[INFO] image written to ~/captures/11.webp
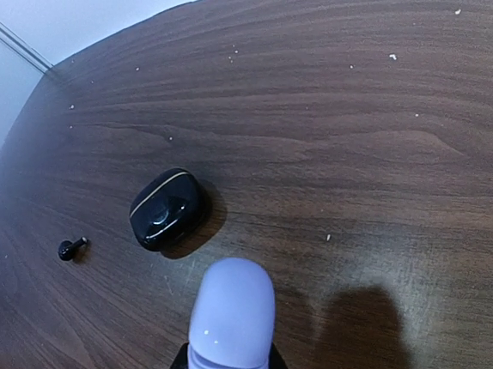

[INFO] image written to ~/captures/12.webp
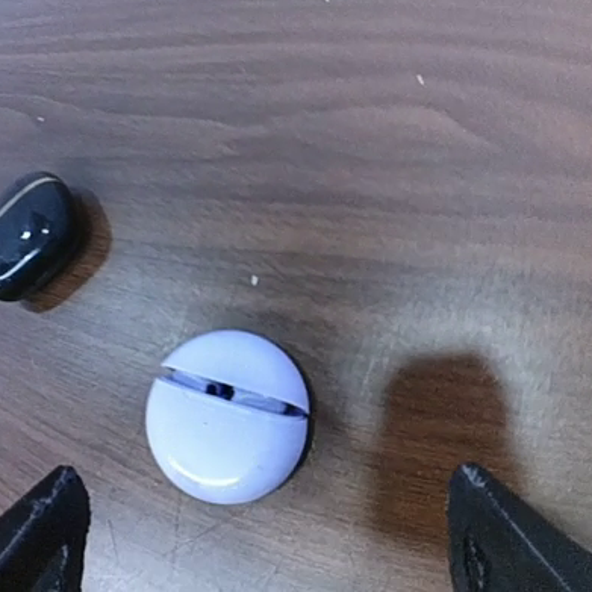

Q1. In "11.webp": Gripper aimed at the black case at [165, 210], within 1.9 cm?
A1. No.

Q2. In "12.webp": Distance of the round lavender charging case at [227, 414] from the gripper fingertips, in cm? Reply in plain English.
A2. approx 4.2 cm

